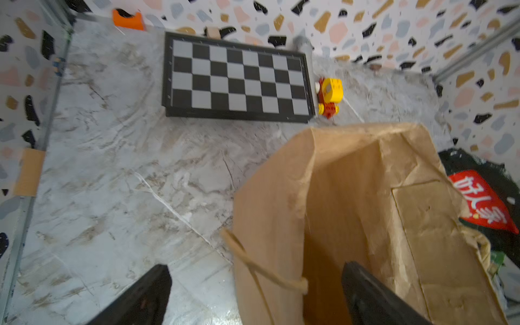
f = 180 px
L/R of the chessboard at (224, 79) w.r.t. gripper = Left
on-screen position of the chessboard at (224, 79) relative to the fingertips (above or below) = Above
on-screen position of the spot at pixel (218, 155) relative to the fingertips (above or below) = Above
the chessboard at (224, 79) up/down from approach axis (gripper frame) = 0.07 m up
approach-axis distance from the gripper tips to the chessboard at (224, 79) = 0.40 m
